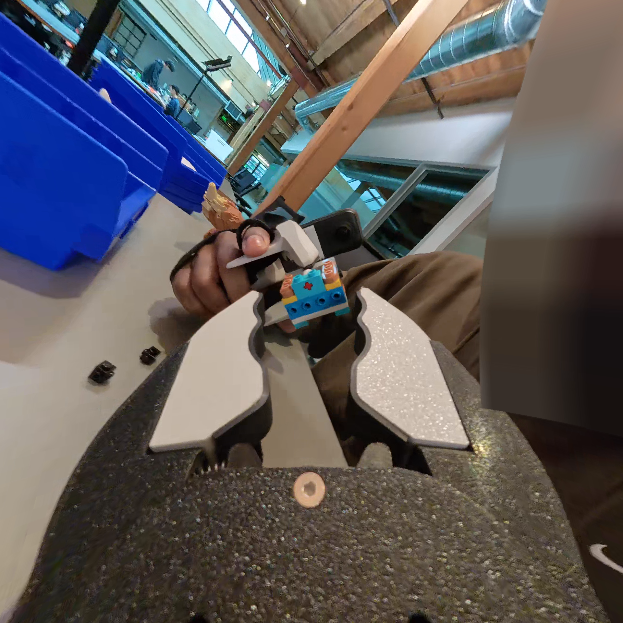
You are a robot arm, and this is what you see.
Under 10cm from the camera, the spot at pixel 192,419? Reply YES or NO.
YES
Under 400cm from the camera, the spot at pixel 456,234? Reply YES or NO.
YES
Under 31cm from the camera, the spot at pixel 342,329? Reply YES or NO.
NO
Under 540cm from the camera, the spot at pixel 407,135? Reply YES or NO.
YES
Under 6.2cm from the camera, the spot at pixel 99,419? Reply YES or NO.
NO
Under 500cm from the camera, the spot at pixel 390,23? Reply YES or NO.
YES
